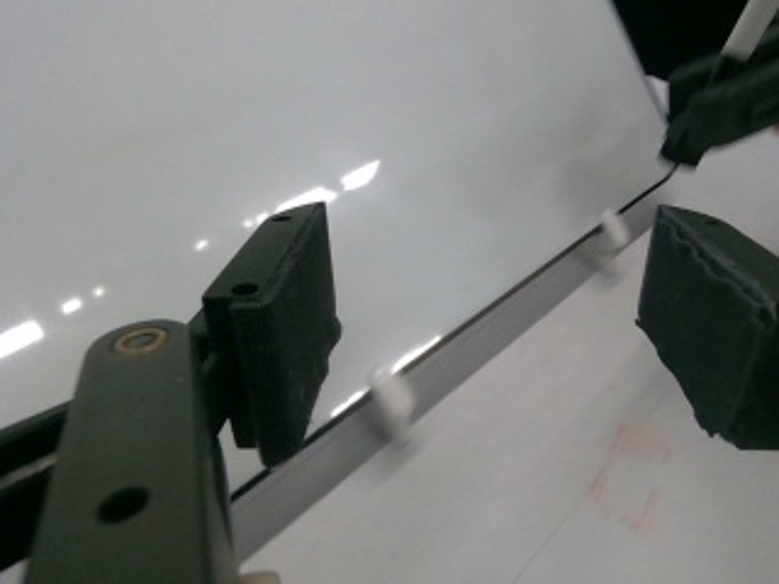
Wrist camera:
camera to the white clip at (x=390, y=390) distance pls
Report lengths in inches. 8.2 in
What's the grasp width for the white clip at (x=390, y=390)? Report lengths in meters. 0.015 m
